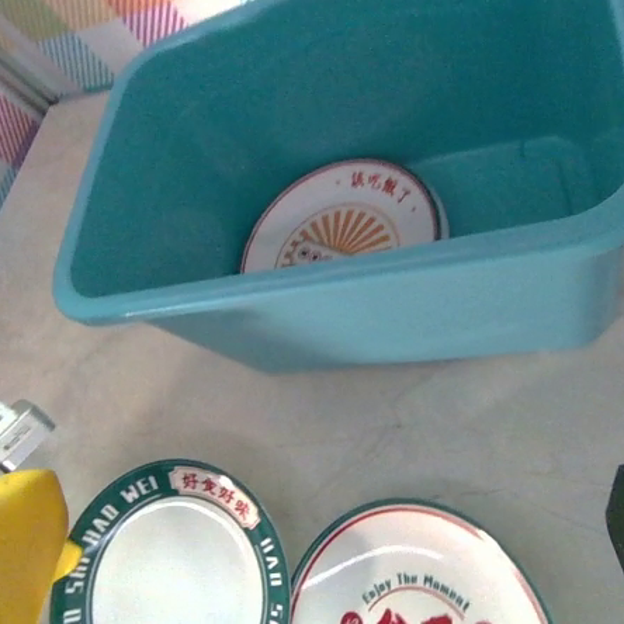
To put the bin at (498, 72) at the image centre by turning the camera, should the camera turn left or right?
Right

Would cropping away the right half of this picture keep the part of the bin at (498, 72) in view?
No

